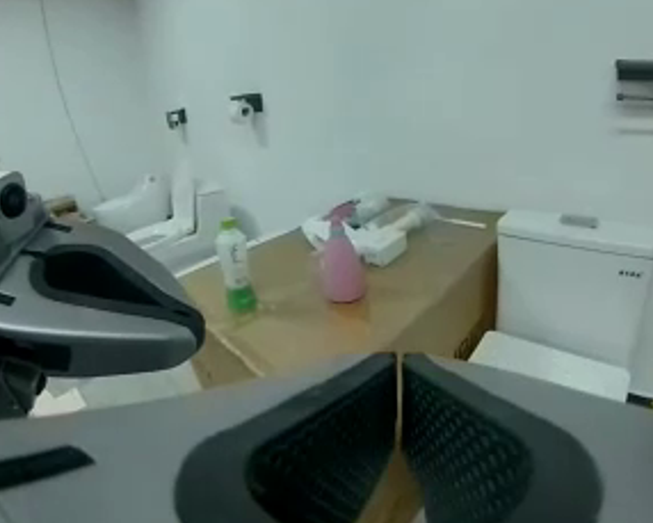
point <339, 37> camera depth: 1171mm.
point <211, 81> camera depth: 2071mm.
camera-nearest of point <594, 298> and point <494, 181>: Point <594, 298>.
farther from viewpoint point <167, 101> vs point <501, 81>: Point <167, 101>.
point <288, 183> observed depth: 1798mm.
spatial distance point <167, 101> to point <594, 298>: 3319mm.
